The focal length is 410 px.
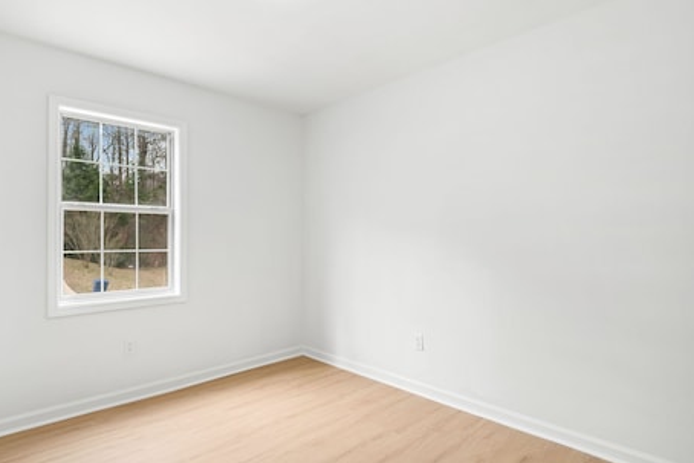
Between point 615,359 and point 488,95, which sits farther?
point 488,95

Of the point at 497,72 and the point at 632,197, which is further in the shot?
the point at 497,72

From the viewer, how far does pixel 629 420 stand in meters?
2.52

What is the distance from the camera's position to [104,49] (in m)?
2.87

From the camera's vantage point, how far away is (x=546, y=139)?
284 cm

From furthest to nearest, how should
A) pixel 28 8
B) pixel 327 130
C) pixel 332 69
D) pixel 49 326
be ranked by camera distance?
pixel 327 130 > pixel 332 69 > pixel 49 326 > pixel 28 8

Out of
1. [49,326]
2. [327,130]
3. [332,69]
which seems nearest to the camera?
[49,326]

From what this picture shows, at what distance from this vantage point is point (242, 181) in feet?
13.2

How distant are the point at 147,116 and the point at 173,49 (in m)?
0.66

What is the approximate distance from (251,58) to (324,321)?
8.62ft

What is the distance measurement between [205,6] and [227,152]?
161 centimetres

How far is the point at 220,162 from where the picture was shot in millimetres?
3842

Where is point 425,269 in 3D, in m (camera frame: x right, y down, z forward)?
(0.63, 0.31, 3.48)

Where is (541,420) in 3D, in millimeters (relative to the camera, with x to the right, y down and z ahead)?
(1257, 1240, 2848)

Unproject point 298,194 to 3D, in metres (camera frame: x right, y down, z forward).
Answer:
(-0.56, -0.41, 4.56)

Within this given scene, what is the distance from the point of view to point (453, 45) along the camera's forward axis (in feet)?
10.1

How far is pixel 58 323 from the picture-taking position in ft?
9.23

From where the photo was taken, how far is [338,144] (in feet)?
13.8

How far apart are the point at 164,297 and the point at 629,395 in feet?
10.8

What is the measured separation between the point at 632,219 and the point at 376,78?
218cm

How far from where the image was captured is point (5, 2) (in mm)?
2241

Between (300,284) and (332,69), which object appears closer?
(332,69)

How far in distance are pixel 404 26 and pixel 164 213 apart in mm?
2415
